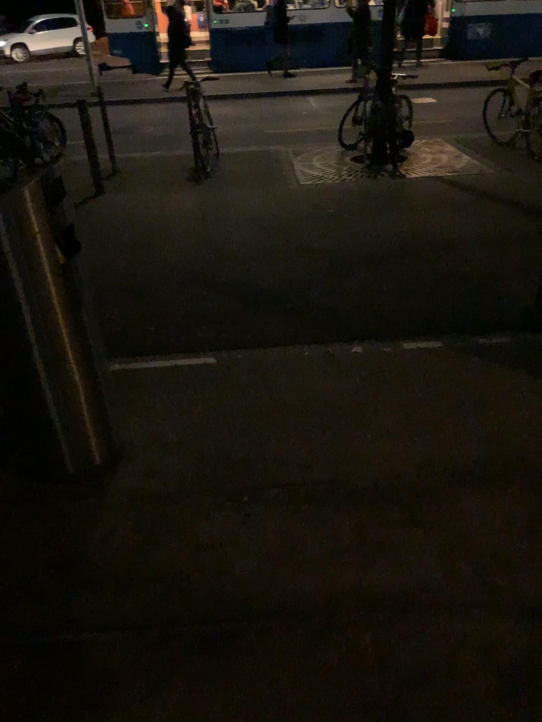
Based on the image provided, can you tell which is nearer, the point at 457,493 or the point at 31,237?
the point at 31,237

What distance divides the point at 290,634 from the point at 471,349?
168 centimetres

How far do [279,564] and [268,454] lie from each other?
50 centimetres

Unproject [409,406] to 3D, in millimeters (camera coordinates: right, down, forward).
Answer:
(560, 213, 2395)

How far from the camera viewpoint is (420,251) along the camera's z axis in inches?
173

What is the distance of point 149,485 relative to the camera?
208 centimetres

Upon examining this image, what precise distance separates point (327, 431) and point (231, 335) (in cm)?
123

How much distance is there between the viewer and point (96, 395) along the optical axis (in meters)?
2.06

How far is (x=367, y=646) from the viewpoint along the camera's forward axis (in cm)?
152

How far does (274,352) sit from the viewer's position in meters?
2.83

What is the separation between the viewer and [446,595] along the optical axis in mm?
1630

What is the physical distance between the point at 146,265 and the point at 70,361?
258 centimetres

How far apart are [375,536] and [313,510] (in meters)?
0.22

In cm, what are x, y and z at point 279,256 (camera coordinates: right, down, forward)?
(7, -71, 441)

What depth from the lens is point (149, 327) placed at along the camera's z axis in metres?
3.52

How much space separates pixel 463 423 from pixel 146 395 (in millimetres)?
1312

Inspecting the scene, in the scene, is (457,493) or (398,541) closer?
(398,541)

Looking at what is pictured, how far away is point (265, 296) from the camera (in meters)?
3.82

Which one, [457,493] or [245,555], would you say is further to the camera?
[457,493]

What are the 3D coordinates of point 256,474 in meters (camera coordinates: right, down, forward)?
(-0.05, 0.42, 2.09)

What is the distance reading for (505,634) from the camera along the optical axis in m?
1.52
